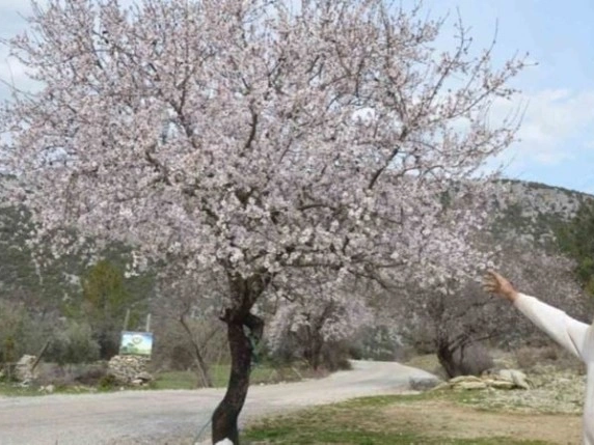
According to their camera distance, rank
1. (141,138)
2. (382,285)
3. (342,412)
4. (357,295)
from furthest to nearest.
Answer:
(342,412), (357,295), (382,285), (141,138)

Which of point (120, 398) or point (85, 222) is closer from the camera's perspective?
point (85, 222)

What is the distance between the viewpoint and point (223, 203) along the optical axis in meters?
8.76

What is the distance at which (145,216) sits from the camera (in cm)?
926

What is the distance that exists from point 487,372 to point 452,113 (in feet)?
63.8

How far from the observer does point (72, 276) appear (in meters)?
51.9

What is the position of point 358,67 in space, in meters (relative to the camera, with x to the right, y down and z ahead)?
(0.78, -1.95, 9.83)

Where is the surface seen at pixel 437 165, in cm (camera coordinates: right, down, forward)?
(181, -74, 1012)

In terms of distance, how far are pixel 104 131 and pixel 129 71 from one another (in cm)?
87

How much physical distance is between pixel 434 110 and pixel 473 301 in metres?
17.5

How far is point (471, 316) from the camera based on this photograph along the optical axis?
2647 cm

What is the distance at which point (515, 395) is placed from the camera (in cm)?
2061

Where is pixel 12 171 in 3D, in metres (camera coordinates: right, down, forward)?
(-3.71, -0.66, 10.03)

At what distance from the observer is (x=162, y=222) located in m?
9.17

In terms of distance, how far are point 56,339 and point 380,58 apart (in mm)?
25193

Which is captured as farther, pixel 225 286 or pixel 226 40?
pixel 225 286

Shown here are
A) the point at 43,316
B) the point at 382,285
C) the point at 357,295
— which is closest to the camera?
the point at 382,285

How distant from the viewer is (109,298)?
1678 inches

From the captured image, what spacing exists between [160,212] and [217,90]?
66.9 inches

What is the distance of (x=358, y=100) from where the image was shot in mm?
10195

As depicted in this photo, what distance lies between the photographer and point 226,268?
9.36m

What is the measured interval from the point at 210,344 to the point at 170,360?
3.92 metres

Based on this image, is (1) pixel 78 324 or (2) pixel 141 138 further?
(1) pixel 78 324
